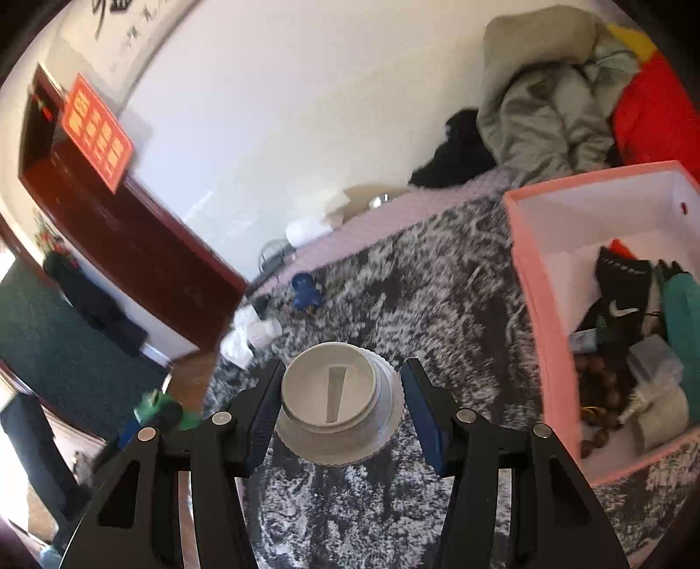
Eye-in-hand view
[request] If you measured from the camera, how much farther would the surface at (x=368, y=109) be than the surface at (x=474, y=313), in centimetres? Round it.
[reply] 20 cm
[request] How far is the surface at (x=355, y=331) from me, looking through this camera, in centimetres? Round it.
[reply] 48 cm
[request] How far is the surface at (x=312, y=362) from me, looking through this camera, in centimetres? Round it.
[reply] 12 cm
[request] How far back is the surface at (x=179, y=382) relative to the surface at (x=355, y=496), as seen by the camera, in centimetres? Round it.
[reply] 162 cm
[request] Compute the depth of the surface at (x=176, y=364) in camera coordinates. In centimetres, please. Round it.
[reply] 204 cm
